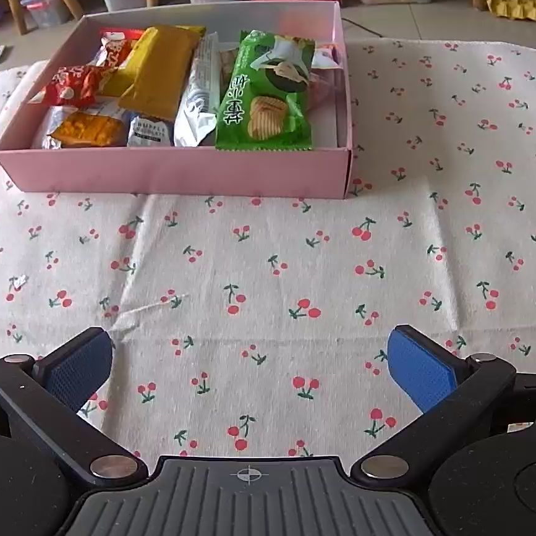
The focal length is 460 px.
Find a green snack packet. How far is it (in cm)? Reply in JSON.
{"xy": [264, 105], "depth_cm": 27.0}
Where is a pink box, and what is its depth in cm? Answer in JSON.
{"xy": [192, 172], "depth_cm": 29.7}
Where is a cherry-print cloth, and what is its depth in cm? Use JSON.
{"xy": [501, 219], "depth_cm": 27.7}
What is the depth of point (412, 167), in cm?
31.3
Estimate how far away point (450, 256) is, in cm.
26.6
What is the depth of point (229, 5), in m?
0.394
